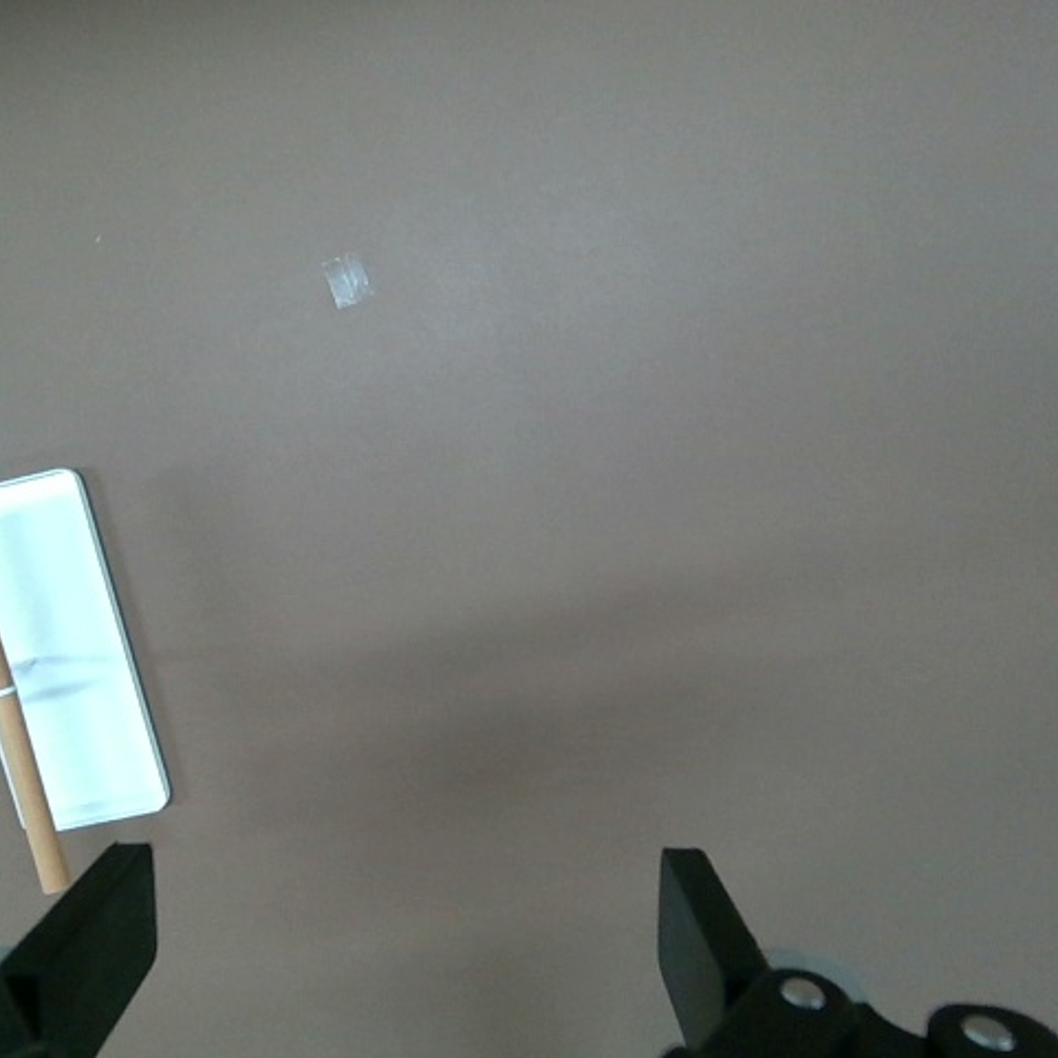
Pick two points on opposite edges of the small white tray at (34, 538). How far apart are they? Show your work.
True size: about 23.9 cm
Edges: (17, 479), (116, 818)
Apparent size = sqrt((116 - 17)^2 + (818 - 479)^2) = 353 px
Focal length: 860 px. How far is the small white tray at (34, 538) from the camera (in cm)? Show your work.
Distance from the camera = focal length * true size / apparent size = 860 * 23.9 / 353 = 58.2 cm
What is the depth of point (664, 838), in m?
0.577
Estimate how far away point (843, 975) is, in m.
0.584
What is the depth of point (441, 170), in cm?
52.5
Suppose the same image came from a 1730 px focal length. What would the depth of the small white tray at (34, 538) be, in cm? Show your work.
Distance from the camera = focal length * true size / apparent size = 1730 * 23.9 / 353 = 117.1 cm
